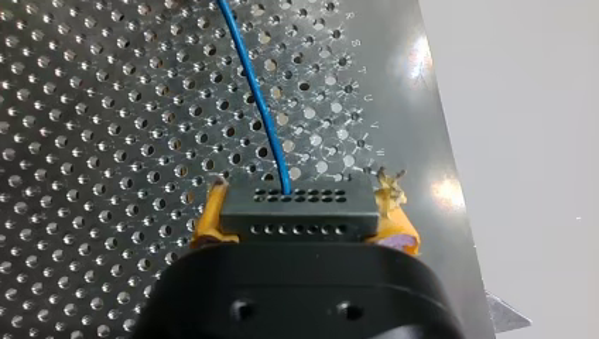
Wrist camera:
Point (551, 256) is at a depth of 34.3 cm.
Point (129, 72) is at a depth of 31.2 cm.
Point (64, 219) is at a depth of 30.8 cm.
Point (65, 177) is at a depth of 30.8 cm.
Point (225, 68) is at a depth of 30.6 cm.
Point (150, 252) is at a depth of 30.6 cm.
